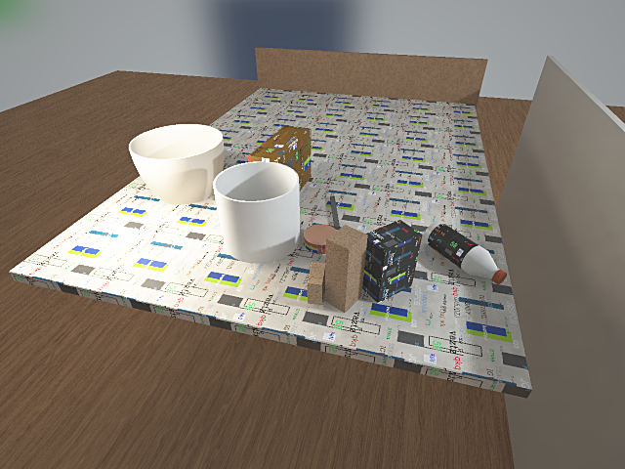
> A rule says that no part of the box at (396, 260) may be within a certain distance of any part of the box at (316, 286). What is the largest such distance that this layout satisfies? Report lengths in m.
0.073
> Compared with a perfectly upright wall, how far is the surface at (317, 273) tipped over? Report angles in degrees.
89
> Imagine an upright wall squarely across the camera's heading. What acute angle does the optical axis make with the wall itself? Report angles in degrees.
54
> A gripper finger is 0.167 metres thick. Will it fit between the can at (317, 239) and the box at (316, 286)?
No
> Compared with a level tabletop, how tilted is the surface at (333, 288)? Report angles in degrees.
90
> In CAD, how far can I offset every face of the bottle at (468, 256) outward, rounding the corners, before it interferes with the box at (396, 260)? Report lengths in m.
0.115
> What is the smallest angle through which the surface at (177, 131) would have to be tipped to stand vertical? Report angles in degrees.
3
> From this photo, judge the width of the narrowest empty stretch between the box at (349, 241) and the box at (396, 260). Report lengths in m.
0.016
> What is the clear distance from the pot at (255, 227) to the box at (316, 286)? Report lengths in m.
0.104
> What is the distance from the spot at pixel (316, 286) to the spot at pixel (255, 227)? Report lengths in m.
0.192
